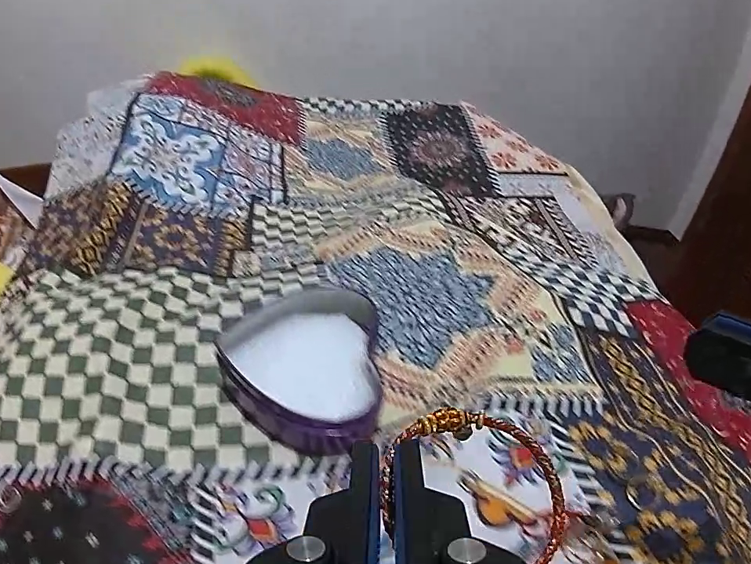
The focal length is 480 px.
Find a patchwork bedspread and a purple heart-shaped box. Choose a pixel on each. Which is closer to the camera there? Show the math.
Patchwork bedspread: at (89, 460), depth ≈ 22.0 cm
Purple heart-shaped box: at (311, 435), depth ≈ 25.4 cm
Depths: 22.0 < 25.4
Closer to the camera: patchwork bedspread
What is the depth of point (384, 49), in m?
1.256
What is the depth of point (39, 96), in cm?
101.6
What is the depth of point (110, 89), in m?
0.543
